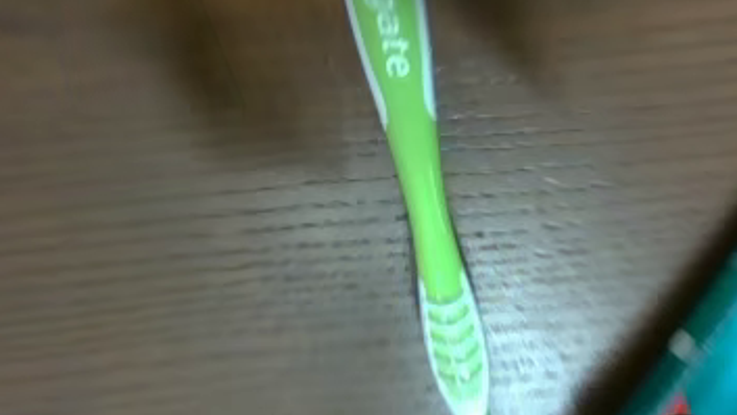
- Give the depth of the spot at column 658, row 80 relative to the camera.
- 13 cm
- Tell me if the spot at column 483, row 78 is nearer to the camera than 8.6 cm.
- no
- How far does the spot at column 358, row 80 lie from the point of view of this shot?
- 13 cm
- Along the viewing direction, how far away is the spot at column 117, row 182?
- 14 cm
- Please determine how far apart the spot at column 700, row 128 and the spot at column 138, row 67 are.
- 11 cm
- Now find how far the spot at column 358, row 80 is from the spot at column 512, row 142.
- 3 cm
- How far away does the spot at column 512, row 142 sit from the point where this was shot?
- 13 cm
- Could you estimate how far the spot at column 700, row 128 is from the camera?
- 13 cm
